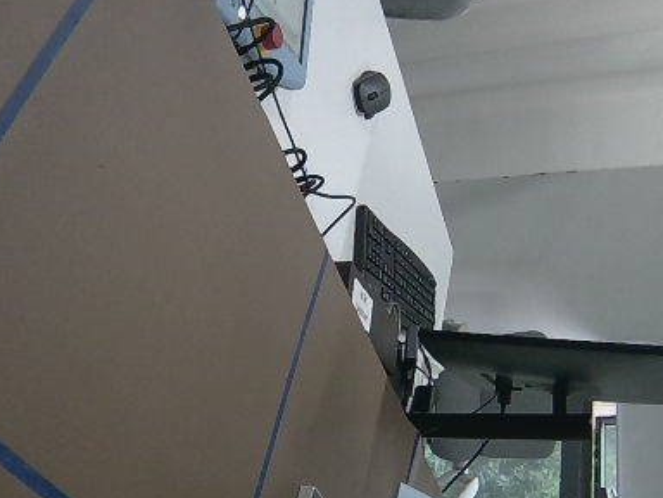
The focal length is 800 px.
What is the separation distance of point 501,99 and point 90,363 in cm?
229.7

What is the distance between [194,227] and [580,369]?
2.205ft

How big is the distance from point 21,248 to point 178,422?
0.20 m

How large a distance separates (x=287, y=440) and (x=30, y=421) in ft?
1.15

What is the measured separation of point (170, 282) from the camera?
57.8cm

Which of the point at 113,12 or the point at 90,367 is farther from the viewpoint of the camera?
the point at 113,12

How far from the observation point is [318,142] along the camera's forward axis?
3.717 feet

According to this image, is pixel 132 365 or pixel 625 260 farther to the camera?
pixel 625 260

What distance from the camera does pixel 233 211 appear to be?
67.6cm

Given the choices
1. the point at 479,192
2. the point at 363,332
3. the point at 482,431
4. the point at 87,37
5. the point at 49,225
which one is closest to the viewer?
the point at 49,225

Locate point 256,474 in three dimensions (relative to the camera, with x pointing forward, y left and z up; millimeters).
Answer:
(691, 66, -197)

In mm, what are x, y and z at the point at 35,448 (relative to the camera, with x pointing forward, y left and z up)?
(443, 167, -112)

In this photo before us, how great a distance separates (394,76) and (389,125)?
0.340ft

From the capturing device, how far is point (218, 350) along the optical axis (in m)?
0.64

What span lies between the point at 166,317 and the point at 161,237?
57 mm

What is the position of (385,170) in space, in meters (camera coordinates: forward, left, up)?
(1.415, -0.094, 0.137)

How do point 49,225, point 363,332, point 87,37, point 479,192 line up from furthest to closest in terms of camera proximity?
point 479,192
point 363,332
point 87,37
point 49,225

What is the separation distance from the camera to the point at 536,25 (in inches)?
106.50

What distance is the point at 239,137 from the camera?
2.258ft

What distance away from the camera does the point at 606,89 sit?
2506mm

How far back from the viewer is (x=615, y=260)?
2642mm

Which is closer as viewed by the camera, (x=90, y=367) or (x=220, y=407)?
(x=90, y=367)

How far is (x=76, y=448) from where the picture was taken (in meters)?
0.47
